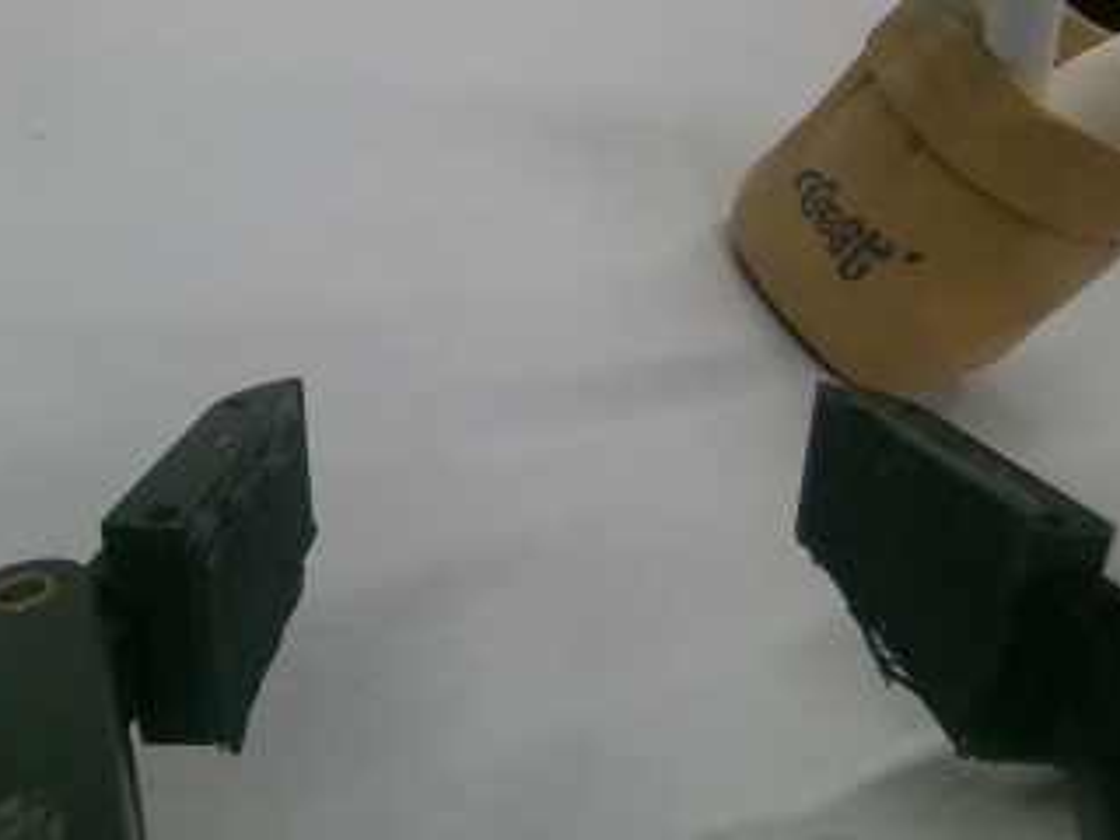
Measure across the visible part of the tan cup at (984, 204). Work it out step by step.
Actual span ≈ 7.2 cm
Edges: (851, 71), (1074, 293)
Apparent span = √((1074 − 851)² + (293 − 71)²) = 315 px
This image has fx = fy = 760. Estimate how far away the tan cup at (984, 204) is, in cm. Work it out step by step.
Distance = focal length × actual span / apparent span = 760 × 7.2 / 315 = 17.4 cm
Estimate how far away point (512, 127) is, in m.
0.23
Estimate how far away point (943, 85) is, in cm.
15.9
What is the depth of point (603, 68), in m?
0.27
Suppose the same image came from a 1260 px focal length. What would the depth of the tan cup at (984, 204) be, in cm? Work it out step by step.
Distance = focal length × actual span / apparent span = 1260 × 7.2 / 315 = 28.8 cm
